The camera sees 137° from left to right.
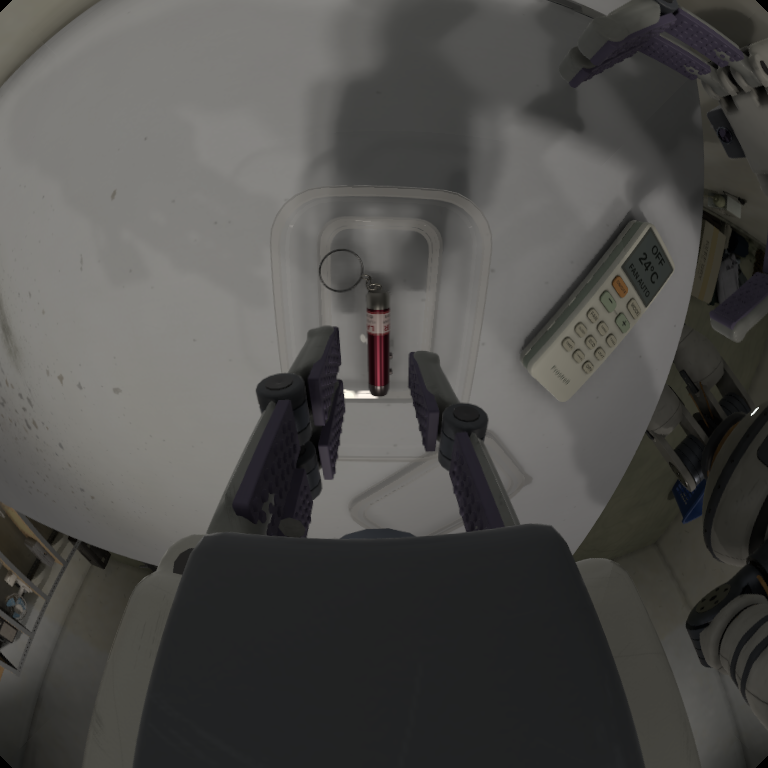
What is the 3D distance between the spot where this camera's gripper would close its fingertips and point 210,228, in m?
0.147

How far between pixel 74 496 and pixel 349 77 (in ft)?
1.933

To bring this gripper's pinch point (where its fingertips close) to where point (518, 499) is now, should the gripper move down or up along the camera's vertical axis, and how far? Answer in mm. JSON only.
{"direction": "down", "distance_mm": 114}

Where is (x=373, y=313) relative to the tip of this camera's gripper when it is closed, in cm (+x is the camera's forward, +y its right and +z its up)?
(4.7, -0.3, 4.2)

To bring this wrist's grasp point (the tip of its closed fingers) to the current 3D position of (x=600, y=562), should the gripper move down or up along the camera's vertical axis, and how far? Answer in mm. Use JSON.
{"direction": "down", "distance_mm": 26}

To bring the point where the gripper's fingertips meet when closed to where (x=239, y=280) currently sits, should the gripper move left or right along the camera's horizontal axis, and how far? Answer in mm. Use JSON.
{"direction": "left", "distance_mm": 88}

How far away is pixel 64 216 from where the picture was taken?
0.139 meters

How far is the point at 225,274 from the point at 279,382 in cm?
13.1

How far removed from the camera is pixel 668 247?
0.550 feet

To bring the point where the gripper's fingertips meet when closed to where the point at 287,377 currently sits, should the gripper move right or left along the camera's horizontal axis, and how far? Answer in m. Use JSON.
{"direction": "left", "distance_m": 0.025}

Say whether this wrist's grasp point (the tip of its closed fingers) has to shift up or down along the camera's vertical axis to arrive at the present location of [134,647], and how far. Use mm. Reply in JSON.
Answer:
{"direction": "down", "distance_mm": 33}

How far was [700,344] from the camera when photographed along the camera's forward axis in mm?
436

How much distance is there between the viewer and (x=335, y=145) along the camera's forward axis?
5.71 inches

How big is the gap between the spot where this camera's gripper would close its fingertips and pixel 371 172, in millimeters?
123

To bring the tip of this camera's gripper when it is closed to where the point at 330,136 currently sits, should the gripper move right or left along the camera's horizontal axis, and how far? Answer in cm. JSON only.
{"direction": "left", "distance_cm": 2.7}

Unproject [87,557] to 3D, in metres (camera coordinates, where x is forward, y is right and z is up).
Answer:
(1.647, -2.572, -1.505)

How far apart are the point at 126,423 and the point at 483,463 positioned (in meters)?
0.311

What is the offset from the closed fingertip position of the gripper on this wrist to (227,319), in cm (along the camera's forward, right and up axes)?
(6.1, -10.1, 4.5)

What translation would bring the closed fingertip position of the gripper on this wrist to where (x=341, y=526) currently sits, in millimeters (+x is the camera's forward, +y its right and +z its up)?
(168, -39, -141)

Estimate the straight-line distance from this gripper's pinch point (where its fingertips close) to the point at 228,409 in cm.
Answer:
15.2
